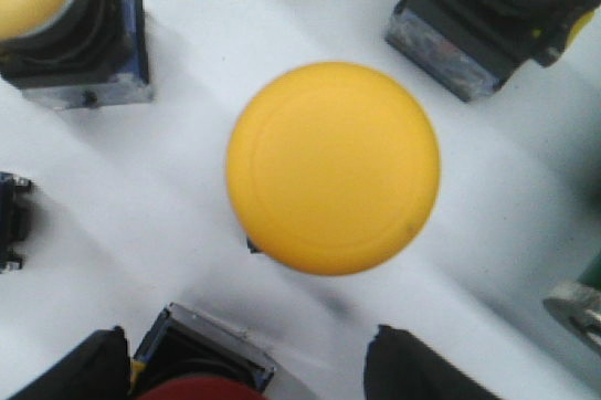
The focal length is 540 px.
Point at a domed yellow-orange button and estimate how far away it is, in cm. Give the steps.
Location: (334, 149)
Opposite edges: (227, 169), (439, 169)
Size in the image = 439 - 227 = 212 px
Physical size ≈ 3.7 cm
Distance from the camera = focal length * physical size / size in the image = 540 * 3.7 / 212 = 9.4 cm
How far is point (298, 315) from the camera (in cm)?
17.0
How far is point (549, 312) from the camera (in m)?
0.119
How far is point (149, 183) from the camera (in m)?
0.171
